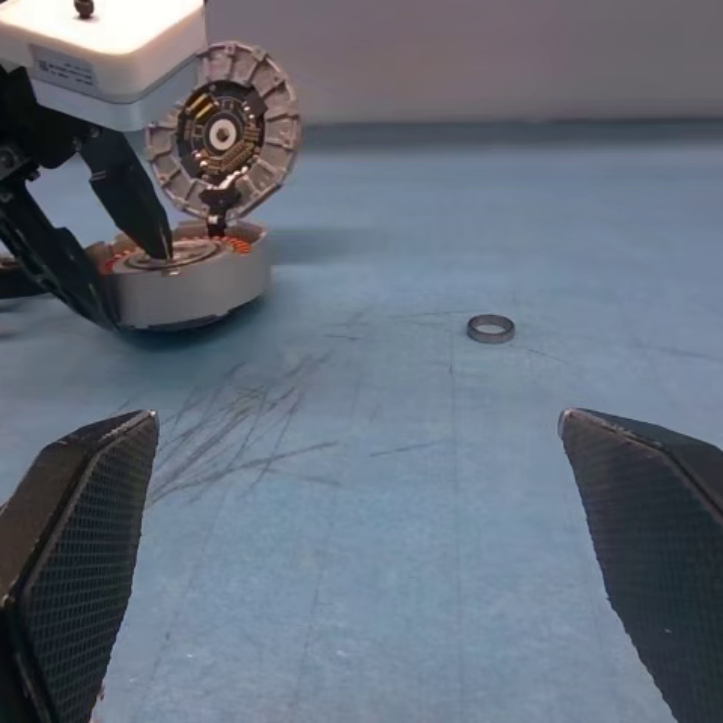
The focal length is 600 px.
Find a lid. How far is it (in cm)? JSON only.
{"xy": [232, 134], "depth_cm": 33.4}
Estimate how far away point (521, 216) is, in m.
0.405
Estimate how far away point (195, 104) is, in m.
0.329
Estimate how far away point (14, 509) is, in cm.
7.2
